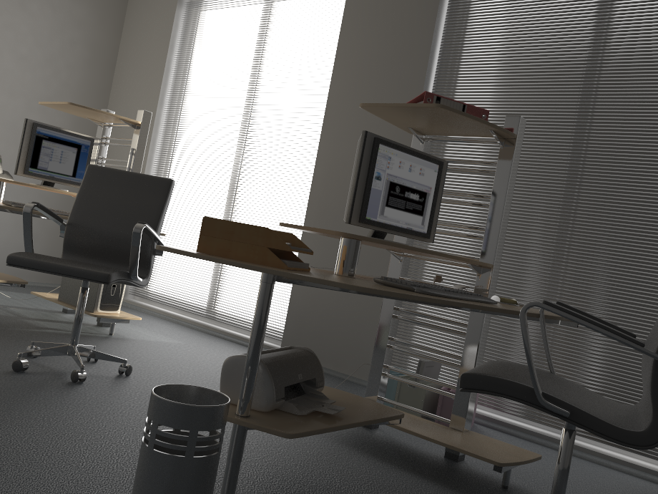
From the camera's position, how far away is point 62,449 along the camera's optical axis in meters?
2.14

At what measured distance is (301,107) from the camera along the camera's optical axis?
5.03m

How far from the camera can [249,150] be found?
16.9ft

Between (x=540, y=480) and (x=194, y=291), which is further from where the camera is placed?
(x=194, y=291)

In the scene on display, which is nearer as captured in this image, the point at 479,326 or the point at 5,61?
the point at 479,326

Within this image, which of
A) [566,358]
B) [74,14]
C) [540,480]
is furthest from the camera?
[74,14]

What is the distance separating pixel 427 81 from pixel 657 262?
1831mm

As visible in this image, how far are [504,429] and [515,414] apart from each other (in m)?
0.12

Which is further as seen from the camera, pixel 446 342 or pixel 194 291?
pixel 194 291

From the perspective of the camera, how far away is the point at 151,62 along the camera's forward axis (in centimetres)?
601

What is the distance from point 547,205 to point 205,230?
2322mm

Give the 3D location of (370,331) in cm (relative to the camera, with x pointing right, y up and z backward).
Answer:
(27, -55, -417)

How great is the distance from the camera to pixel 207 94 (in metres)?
5.60

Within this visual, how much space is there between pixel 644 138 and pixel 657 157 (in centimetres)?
13

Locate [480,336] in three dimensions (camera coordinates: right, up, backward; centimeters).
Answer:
(67, -40, -280)

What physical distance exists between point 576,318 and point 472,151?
2.43 meters

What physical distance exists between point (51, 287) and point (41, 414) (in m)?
3.99

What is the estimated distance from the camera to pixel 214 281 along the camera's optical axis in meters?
5.21

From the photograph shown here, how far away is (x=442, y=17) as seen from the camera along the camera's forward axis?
4206mm

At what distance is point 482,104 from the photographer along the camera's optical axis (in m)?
3.95

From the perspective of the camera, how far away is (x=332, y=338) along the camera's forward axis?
4.35 meters

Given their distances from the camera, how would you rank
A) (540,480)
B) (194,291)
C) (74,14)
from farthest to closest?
1. (74,14)
2. (194,291)
3. (540,480)

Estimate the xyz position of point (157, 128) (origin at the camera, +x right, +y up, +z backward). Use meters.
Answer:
(-1.58, 1.10, -5.90)
